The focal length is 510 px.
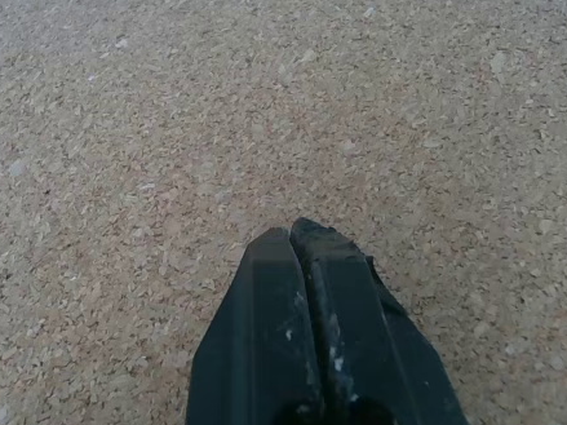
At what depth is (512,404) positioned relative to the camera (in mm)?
86

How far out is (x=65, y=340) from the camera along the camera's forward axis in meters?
0.101

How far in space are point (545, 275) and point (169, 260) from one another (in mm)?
74

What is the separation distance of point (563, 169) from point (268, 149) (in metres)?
0.065

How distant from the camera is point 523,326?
0.093 m

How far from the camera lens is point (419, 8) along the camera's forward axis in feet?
0.479

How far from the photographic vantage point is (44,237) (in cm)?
11.7

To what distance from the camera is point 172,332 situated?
0.099 meters

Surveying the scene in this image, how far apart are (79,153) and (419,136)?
86 millimetres

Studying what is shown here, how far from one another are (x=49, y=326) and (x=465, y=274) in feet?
0.278

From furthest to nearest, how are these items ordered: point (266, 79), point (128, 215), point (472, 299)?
point (266, 79)
point (128, 215)
point (472, 299)

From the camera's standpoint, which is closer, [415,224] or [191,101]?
[415,224]

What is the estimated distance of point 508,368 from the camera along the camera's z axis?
0.089 metres

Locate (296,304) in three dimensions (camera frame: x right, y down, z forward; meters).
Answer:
(0.002, 0.013, 0.070)

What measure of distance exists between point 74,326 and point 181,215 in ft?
0.108

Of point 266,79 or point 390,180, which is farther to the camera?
point 266,79

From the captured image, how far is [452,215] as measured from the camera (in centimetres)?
10.7

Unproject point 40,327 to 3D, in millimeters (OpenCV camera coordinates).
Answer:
(-51, 24, 103)

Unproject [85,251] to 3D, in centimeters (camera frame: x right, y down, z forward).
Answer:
(-4.5, 0.9, 11.3)

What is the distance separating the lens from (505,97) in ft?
0.402

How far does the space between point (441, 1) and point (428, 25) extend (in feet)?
0.039

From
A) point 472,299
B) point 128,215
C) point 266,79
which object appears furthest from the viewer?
point 266,79
